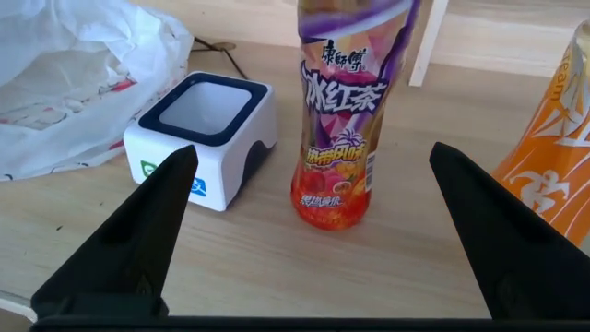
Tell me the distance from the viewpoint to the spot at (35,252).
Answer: Roughly 22.9 cm
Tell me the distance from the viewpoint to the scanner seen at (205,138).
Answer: Roughly 23.0 cm
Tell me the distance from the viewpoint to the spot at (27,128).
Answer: Roughly 34.5 cm
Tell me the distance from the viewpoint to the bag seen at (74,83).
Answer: Roughly 43.3 cm
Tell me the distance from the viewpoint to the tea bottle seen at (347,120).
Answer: Roughly 17.7 cm
